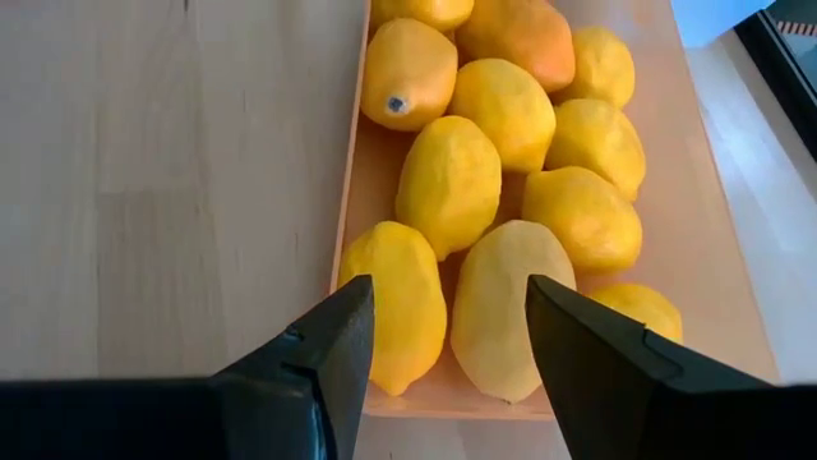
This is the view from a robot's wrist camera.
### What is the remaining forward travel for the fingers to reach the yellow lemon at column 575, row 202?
roughly 4.0 in

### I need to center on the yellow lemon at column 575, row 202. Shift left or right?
right

